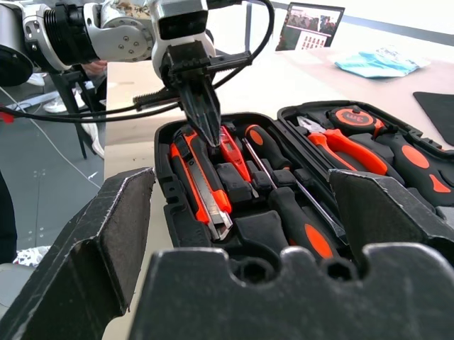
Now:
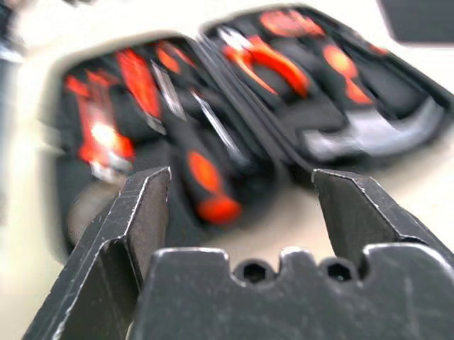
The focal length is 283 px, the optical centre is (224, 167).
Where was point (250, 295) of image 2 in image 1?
on the gripper
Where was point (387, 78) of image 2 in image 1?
out of view
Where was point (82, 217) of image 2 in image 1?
hidden
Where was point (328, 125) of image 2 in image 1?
hidden
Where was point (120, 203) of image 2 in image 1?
on the gripper
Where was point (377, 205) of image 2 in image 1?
on the gripper
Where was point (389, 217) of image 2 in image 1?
on the gripper
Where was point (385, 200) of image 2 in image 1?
on the gripper
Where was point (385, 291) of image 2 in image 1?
on the gripper
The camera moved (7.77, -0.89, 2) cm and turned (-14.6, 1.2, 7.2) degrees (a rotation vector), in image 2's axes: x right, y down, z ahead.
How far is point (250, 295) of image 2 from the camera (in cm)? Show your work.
Match in image 1: it moves with the camera, so can't triangulate
Depth by eye ≈ 4.5 cm
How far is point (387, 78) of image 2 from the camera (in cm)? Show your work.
Match in image 1: out of view, so can't triangulate
Depth by eye ≈ 23.7 cm
